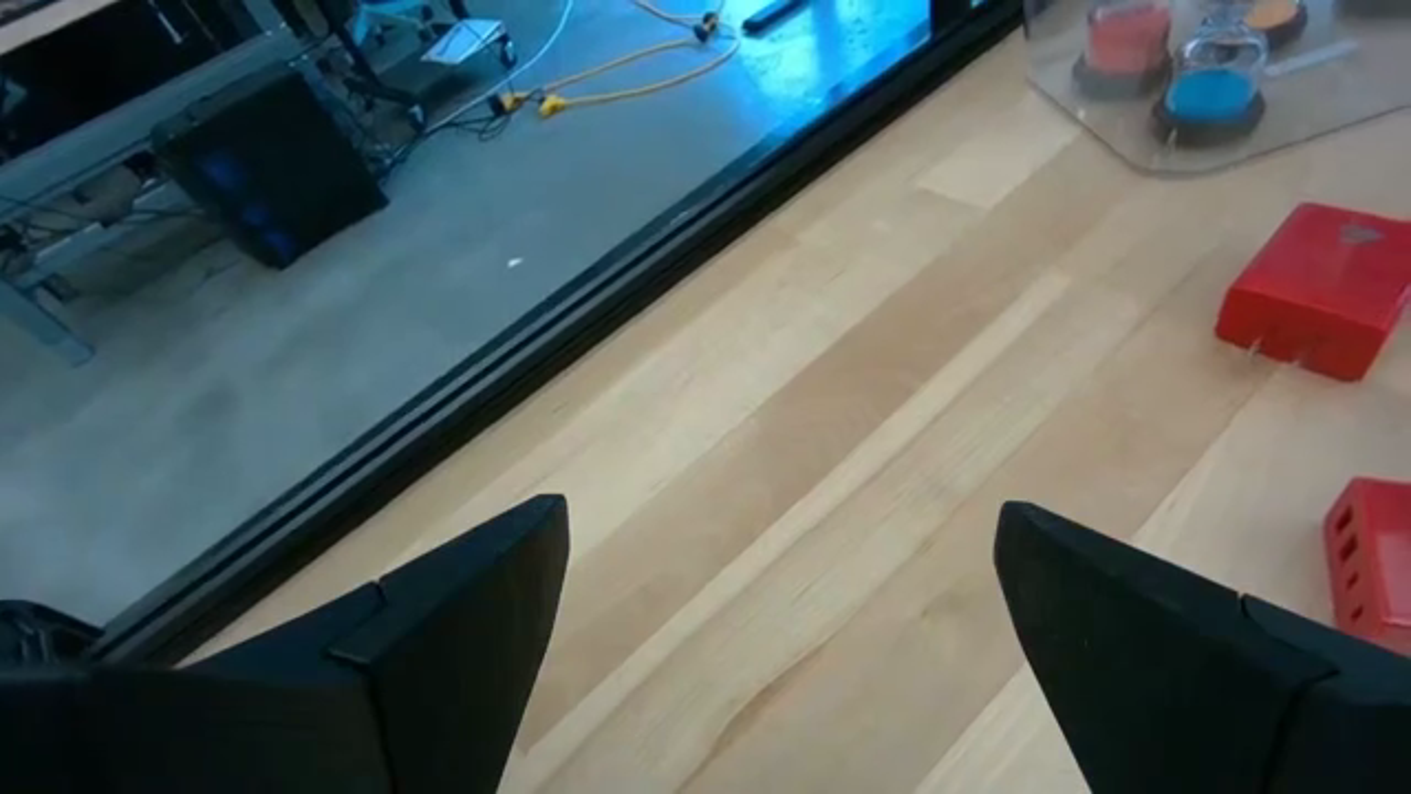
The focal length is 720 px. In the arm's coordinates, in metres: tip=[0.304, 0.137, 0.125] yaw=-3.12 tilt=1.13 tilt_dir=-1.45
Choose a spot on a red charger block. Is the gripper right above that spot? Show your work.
Red charger block: pixel (1315, 298)
Where the gripper would land: (851, 790)
Gap right in the image ≈ 0.177 m
Gap up in the image ≈ 0.128 m
Image right, in the arm's axes = (cos(yaw), sin(yaw)) = (cos(-3.12), sin(-3.12)) = (-1.000, -0.022)
Image up, in the arm's axes = (-sin(yaw), cos(yaw)) = (0.022, -1.000)
Move = gap right × image right + gap up × image up = 0.177 × (-1.000, -0.022) + 0.128 × (0.022, -1.000) = (-0.174, -0.132) m
Target = tip + move = (0.304, 0.137) + (-0.174, -0.132) = (0.130, 0.005) m
Distance to move = √((-0.174)² + (-0.132)²) = 0.218 m
Lined up (within 0.02 m)? 0.218 ≥ 0.02, so no
